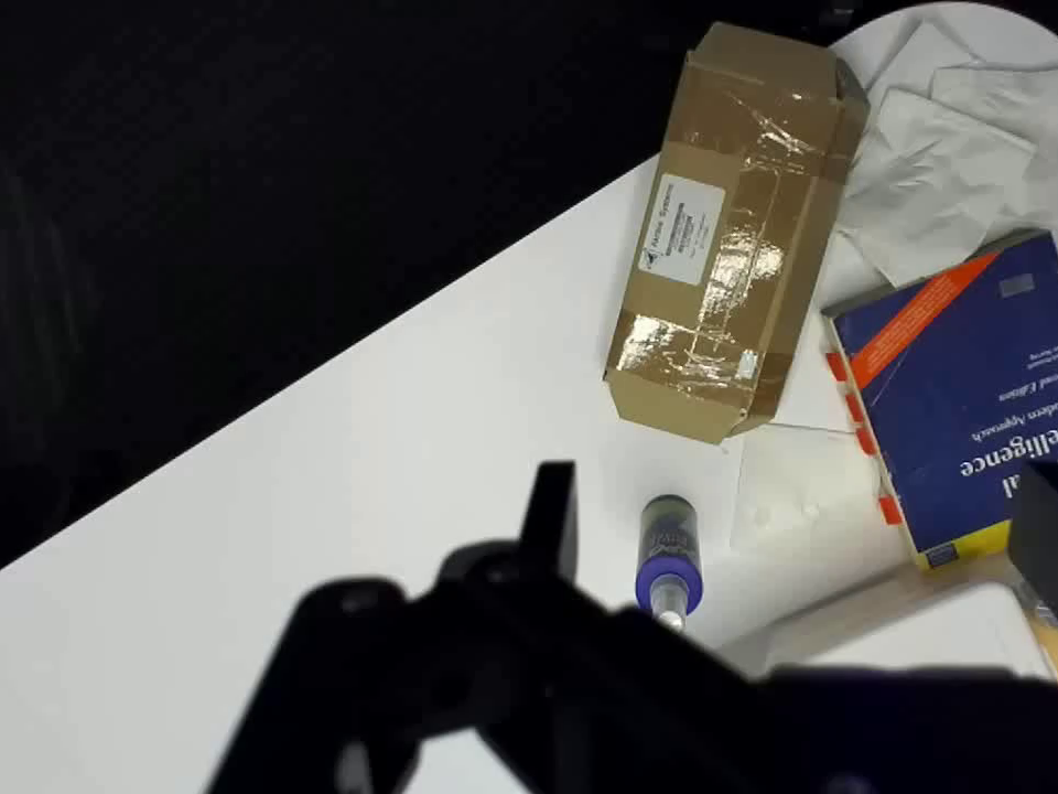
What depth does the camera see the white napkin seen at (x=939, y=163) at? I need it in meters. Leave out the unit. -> 0.646
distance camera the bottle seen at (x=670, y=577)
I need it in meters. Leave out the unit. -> 0.591
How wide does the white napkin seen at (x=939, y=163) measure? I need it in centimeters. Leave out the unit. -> 11.7
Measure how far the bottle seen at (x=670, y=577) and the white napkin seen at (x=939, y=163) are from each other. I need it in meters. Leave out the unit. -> 0.389
